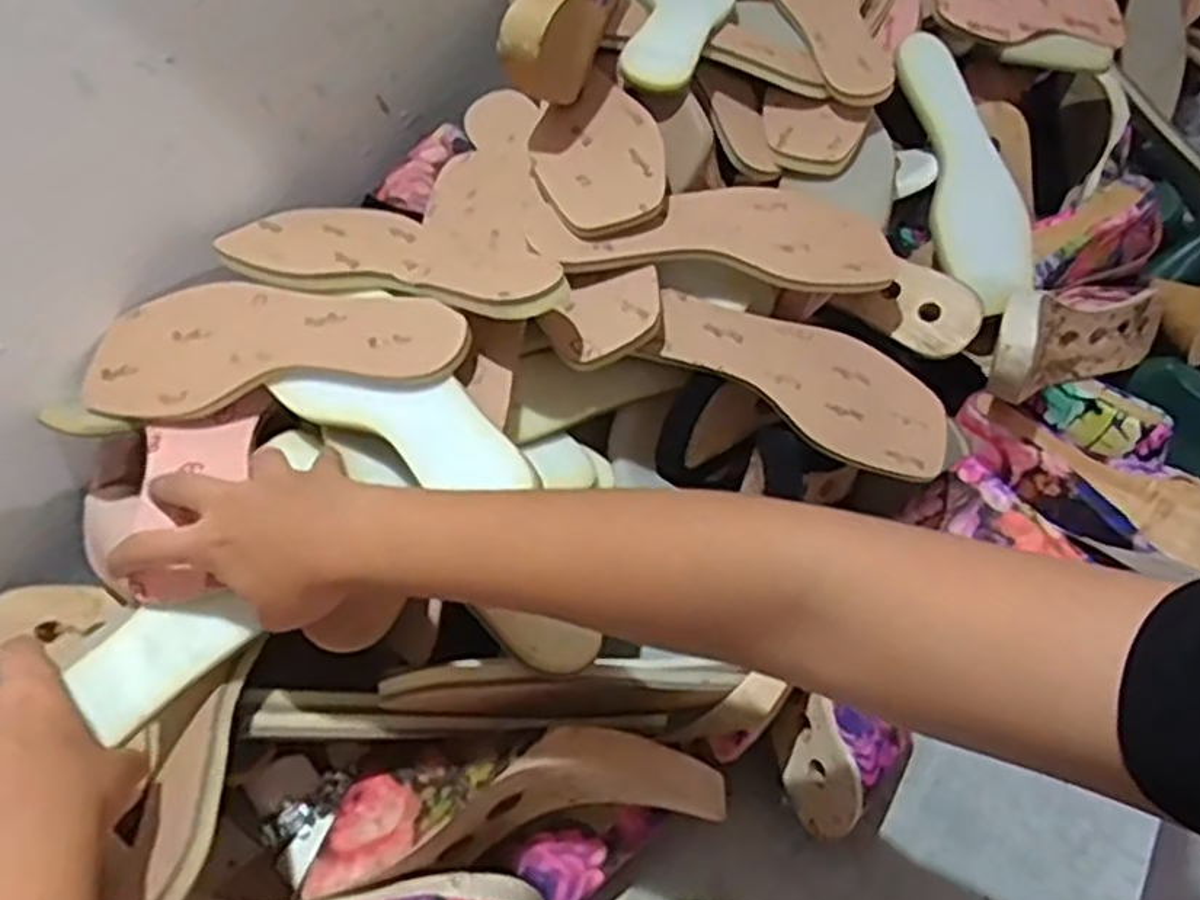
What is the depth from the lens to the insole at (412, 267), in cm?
54.9
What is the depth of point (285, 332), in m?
0.524
